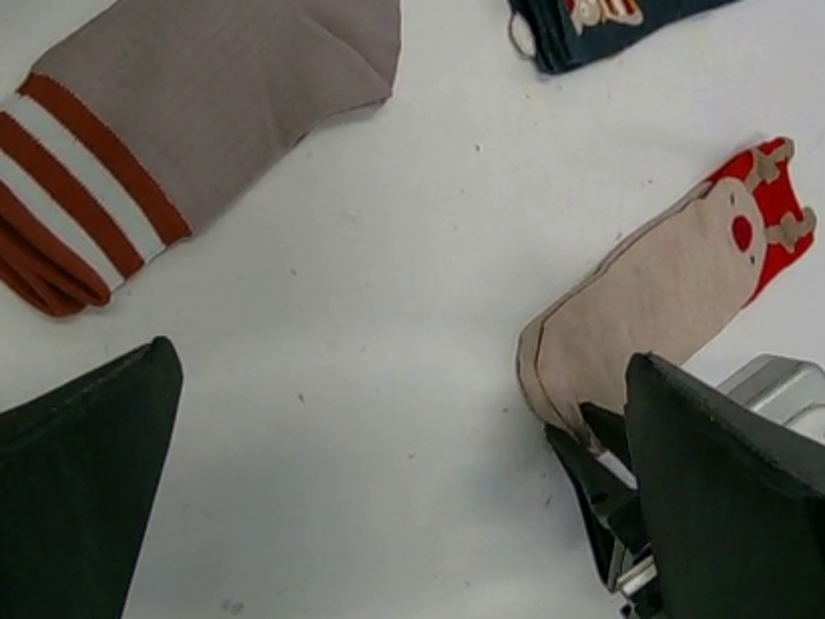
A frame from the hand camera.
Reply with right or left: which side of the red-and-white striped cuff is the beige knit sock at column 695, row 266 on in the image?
right
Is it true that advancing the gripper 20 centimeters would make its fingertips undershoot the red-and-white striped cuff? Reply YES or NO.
NO
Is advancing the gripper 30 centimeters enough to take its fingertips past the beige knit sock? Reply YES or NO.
YES
